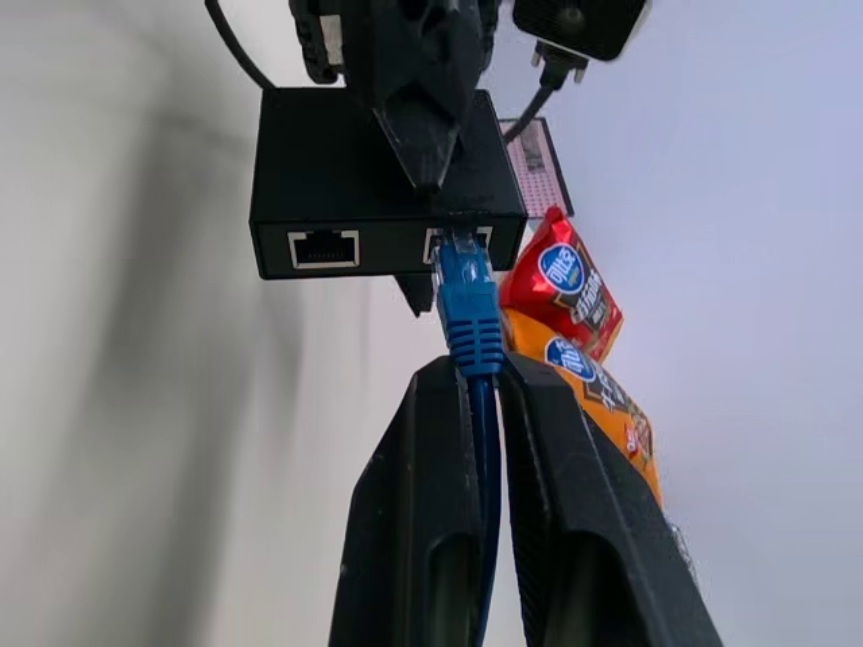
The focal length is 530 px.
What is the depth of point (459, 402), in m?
0.077
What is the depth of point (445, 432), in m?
0.071
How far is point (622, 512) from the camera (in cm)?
6.2
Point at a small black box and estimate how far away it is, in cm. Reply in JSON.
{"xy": [337, 208], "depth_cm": 11.4}
